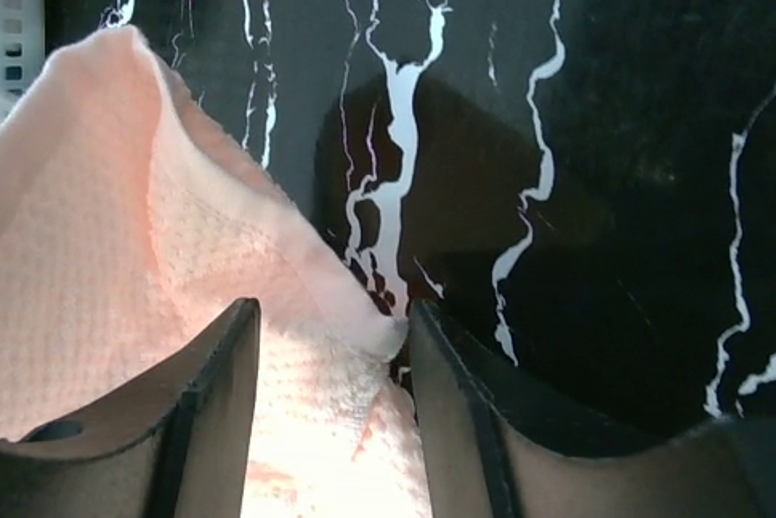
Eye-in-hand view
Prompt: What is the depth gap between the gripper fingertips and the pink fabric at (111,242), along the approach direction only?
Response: Around 18 mm

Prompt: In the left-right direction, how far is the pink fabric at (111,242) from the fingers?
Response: Left: 56 mm

